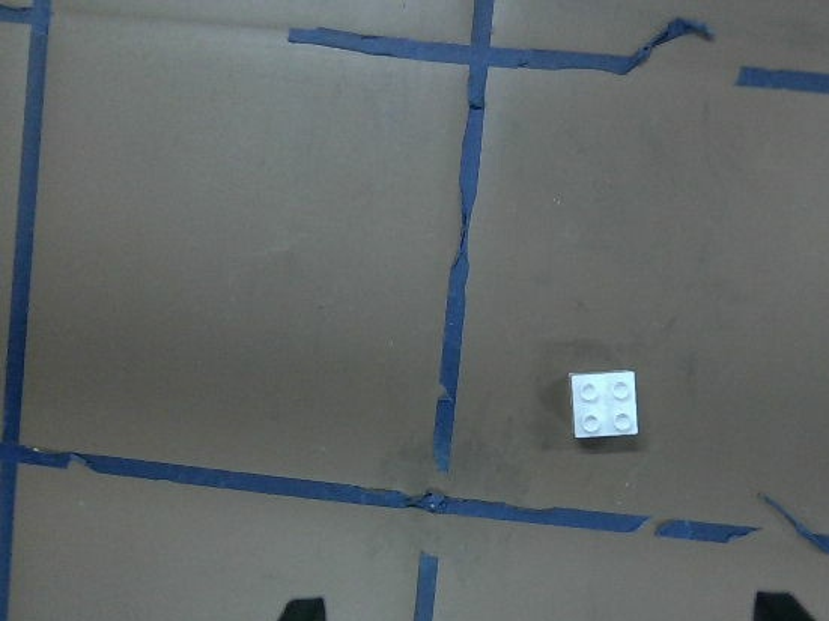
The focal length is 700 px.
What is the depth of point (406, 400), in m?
0.375
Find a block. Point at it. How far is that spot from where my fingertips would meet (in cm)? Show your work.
Where the fingertips would meet: pixel (535, 612), depth ≈ 16.0 cm
Block: pixel (604, 397), depth ≈ 35.0 cm
Ahead = object depth - fingertip depth = 35.0 - 16.0 = 19.0 cm
Right of the fingertips ≈ 4.8 cm
Down from the fingertips ≈ -3.9 cm
Total distance = √(ahead² + right² + down²) = √(19.0² + 4.8² + (-3.9)²) = 20.0 cm
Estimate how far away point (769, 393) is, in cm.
36.6
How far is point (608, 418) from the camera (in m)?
0.350
